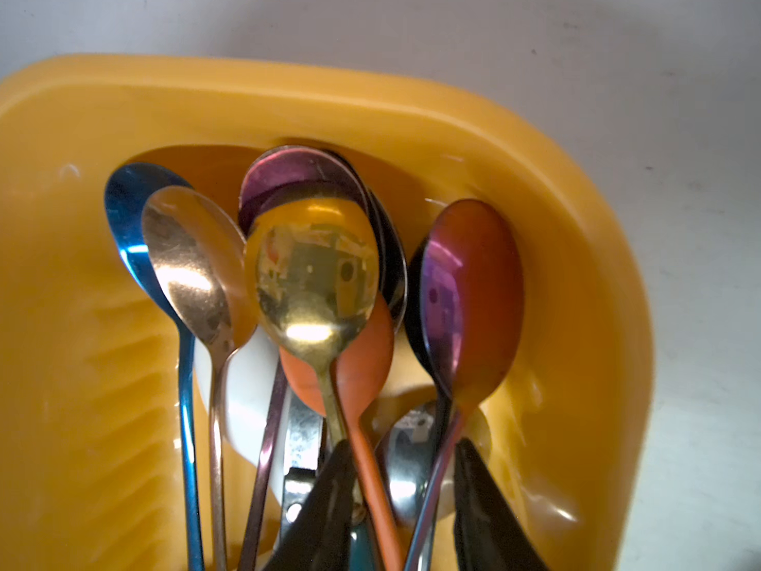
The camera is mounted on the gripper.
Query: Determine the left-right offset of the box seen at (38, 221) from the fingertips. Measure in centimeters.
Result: 9.4 to the left
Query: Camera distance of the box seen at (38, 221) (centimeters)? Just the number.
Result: 9.0
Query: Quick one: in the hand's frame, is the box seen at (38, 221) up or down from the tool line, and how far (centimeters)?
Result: 5.6 up
